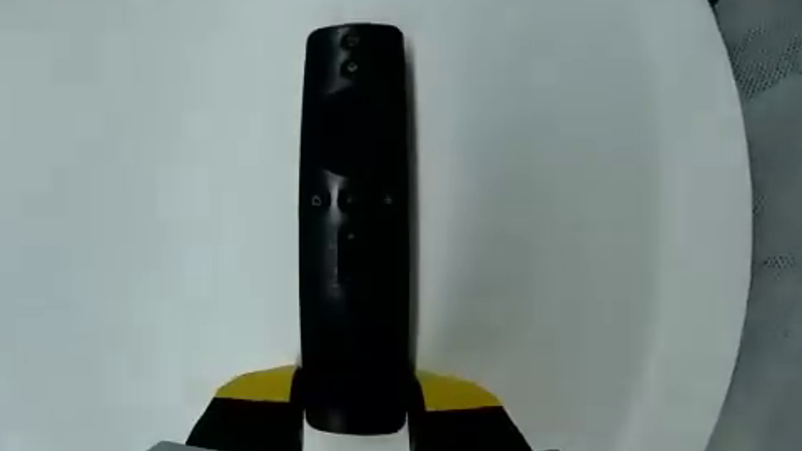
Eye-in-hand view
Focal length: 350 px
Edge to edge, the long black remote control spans 35 millimetres.
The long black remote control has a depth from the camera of 104 millimetres.
